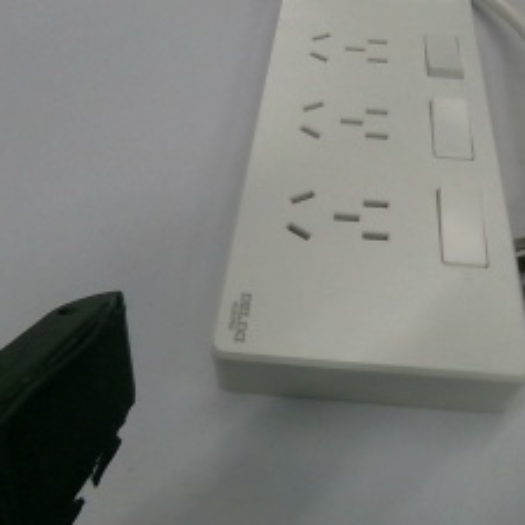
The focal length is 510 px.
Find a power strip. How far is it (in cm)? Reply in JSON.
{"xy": [372, 316], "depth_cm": 14.0}
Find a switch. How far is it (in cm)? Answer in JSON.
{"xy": [458, 199], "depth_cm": 16.3}
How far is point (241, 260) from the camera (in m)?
0.15
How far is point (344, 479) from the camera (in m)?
0.14
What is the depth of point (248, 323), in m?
0.14
